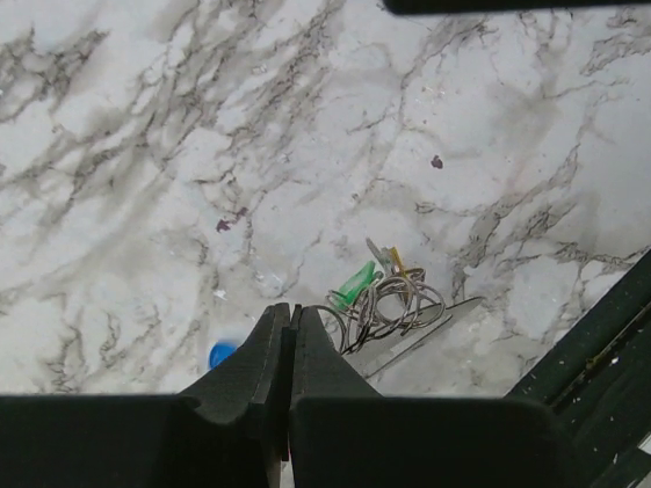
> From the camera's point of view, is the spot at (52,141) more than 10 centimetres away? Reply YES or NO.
YES
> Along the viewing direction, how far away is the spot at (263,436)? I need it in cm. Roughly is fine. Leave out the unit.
7
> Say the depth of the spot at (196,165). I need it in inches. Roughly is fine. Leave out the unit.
12
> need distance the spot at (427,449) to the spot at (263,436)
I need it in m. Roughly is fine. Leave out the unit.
0.04
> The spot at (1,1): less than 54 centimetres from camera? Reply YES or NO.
YES
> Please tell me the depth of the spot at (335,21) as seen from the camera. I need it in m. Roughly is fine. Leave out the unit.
0.33
